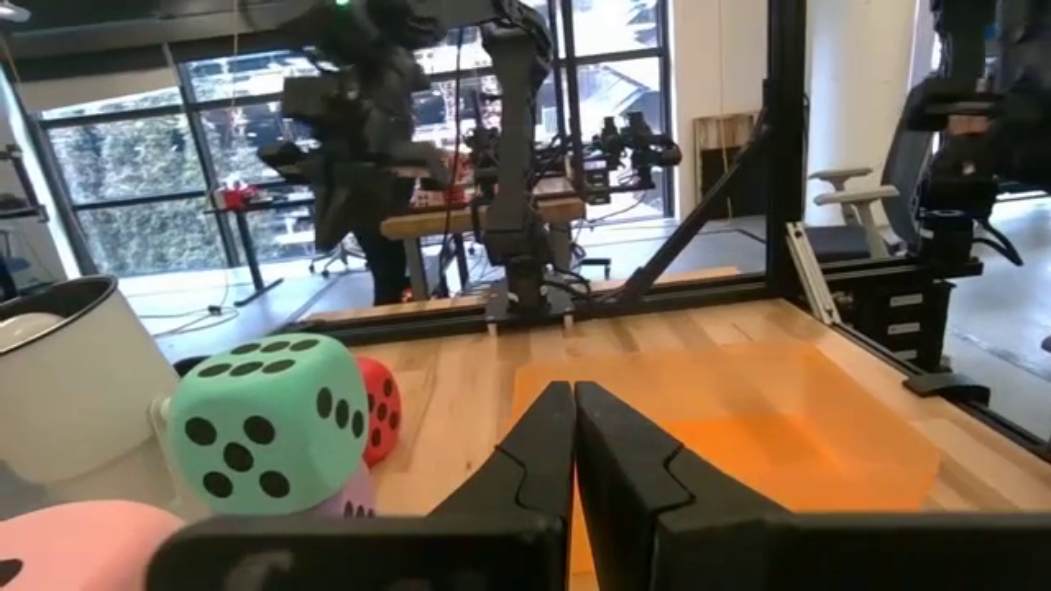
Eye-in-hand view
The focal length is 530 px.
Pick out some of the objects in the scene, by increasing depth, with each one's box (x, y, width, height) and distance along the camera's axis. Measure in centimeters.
1. pink dice: [0, 501, 182, 90]; 15.9 cm
2. teal dice: [168, 335, 201, 180]; 26.7 cm
3. white container: [0, 276, 179, 231]; 32.2 cm
4. orange tray: [512, 341, 427, 232]; 46.3 cm
5. red dice: [358, 356, 44, 112]; 47.9 cm
6. office chair: [806, 118, 127, 145]; 201.2 cm

